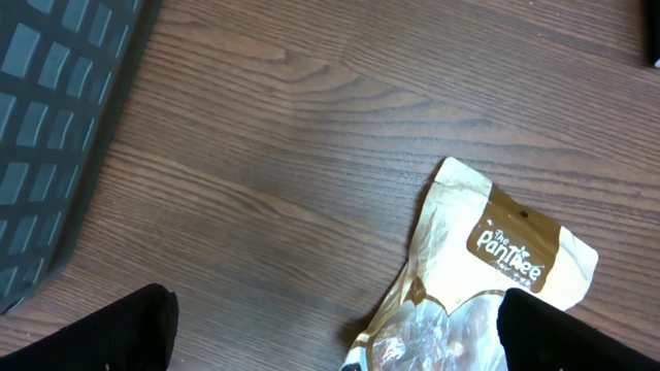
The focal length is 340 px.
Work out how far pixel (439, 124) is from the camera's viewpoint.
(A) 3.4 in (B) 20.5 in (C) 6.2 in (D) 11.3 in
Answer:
(D) 11.3 in
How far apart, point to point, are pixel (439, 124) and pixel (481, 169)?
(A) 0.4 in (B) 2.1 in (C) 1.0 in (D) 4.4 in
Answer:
(B) 2.1 in
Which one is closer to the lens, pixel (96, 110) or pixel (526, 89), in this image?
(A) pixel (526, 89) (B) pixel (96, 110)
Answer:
(B) pixel (96, 110)
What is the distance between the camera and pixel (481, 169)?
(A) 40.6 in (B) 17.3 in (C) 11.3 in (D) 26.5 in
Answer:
(C) 11.3 in
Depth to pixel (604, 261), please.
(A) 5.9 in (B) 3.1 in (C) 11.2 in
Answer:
(C) 11.2 in
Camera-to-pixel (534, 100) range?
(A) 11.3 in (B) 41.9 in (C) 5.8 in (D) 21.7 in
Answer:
(A) 11.3 in
